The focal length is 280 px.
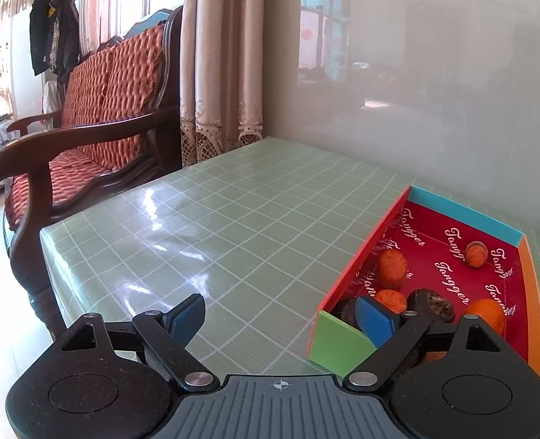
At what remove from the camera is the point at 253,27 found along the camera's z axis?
53.4cm

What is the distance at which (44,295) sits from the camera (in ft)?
1.76

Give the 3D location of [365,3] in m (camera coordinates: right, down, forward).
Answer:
(0.189, -0.446, 0.422)

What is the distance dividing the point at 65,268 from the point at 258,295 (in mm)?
218

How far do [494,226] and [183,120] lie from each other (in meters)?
0.67

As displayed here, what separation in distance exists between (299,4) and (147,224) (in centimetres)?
57.9

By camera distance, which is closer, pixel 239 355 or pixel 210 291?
pixel 239 355

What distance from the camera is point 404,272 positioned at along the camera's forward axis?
234mm

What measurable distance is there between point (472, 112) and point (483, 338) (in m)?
0.50

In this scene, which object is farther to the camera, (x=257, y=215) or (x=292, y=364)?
(x=257, y=215)

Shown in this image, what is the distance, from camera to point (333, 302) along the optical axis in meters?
0.17

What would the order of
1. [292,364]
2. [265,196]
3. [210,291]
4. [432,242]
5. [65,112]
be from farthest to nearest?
1. [65,112]
2. [265,196]
3. [432,242]
4. [210,291]
5. [292,364]

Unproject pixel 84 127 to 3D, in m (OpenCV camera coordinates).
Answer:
(-0.424, -0.214, 0.512)

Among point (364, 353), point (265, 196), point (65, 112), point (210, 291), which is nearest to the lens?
point (364, 353)

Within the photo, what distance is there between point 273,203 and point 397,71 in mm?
371

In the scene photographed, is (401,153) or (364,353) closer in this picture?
(364,353)

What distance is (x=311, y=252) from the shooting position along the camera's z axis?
11.27 inches

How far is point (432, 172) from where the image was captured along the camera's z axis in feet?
1.59

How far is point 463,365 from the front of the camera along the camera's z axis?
0.180 feet

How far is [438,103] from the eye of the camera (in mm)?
425

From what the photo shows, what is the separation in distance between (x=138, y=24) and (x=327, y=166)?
96.3 centimetres

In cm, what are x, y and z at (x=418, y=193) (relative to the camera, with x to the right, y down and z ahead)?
(18.0, -3.3, 30.5)

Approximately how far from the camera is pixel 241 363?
0.581 ft
